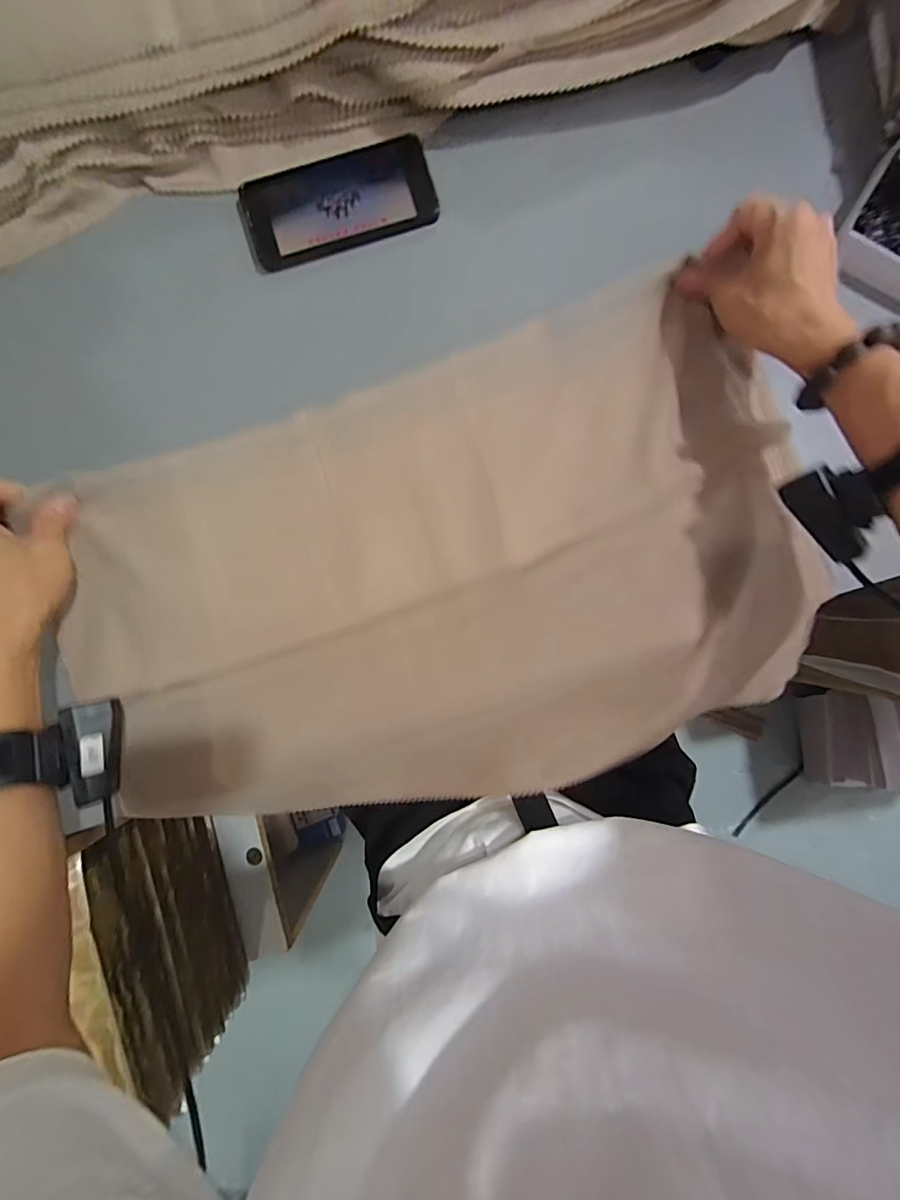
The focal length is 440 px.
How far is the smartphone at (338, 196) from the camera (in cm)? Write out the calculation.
Edges: (243, 232), (430, 174)
Actual size across the line of sight ~ 17.4 cm
Size in pixels = sqrt((430 - 243)**2 + (232 - 174)**2) = 196 px
Depth = focal length * actual size / size in pixels = 440 * 17.4 / 196 = 39.1 cm
